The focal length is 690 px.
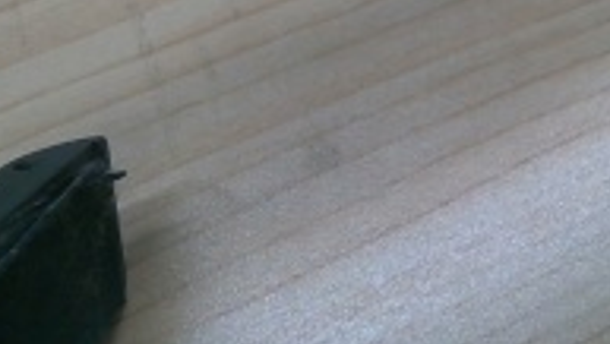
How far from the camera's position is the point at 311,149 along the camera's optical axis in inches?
4.23

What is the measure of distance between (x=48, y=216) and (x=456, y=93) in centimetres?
6.4

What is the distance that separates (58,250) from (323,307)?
3.8 cm

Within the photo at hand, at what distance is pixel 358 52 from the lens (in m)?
0.113

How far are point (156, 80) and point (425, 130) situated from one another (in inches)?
1.76

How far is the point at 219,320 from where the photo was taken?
0.099 metres

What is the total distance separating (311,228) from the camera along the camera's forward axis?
10.3cm

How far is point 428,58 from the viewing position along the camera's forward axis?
0.365 feet

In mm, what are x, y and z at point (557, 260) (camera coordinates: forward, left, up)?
(97, -36, -13)

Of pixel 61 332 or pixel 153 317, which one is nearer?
pixel 61 332

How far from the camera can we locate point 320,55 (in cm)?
11.4

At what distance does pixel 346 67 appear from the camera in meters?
0.112

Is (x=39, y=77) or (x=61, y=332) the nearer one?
(x=61, y=332)

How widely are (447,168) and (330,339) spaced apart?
31 millimetres

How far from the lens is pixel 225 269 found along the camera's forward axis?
10.2cm

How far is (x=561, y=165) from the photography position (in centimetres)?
10.2

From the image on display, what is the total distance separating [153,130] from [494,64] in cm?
5.6

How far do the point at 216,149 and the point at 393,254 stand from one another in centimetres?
3.2

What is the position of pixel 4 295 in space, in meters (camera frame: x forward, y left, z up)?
(0.065, 0.027, -0.011)

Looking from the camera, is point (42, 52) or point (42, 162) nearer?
point (42, 162)

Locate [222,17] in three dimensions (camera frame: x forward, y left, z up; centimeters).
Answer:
(11.8, 1.4, 2.7)
